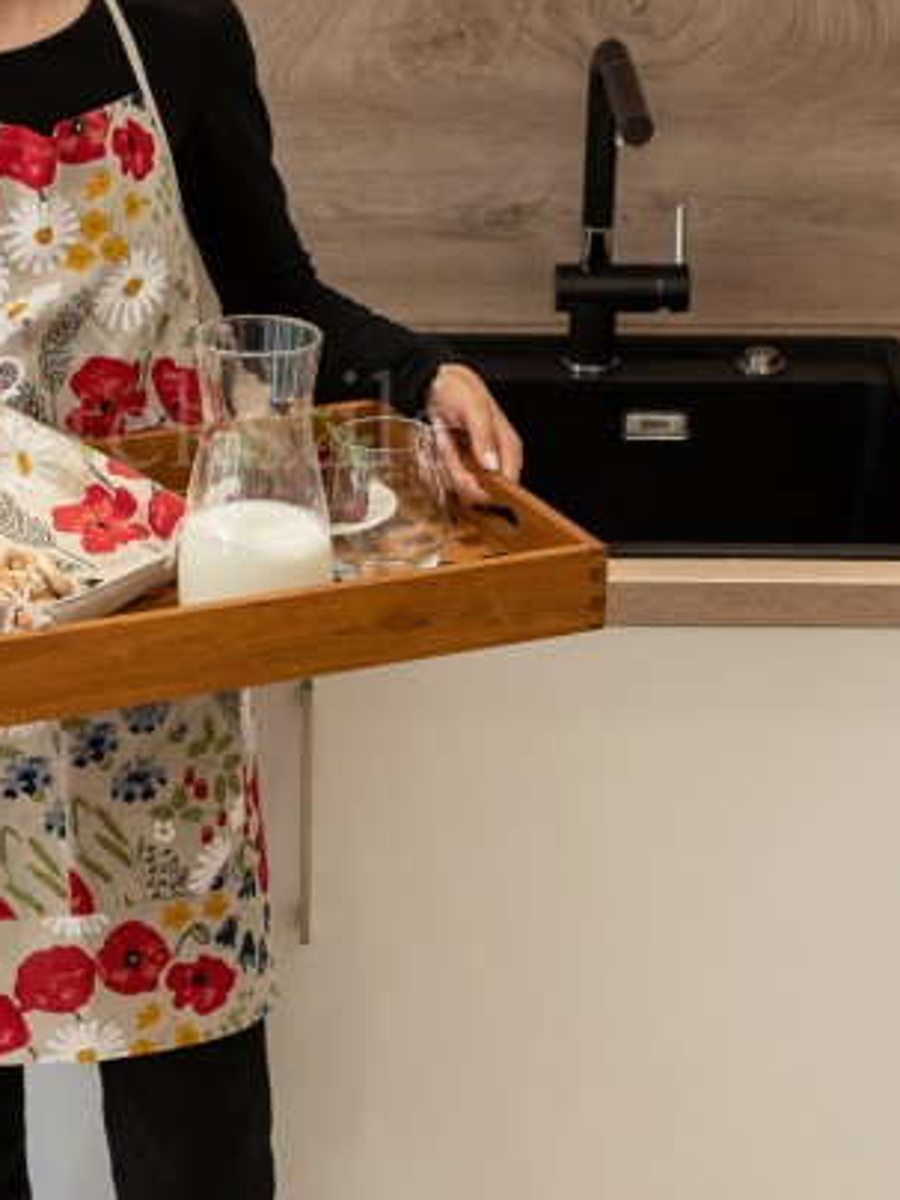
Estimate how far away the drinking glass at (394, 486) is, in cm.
168.3
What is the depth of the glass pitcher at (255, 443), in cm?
161.5
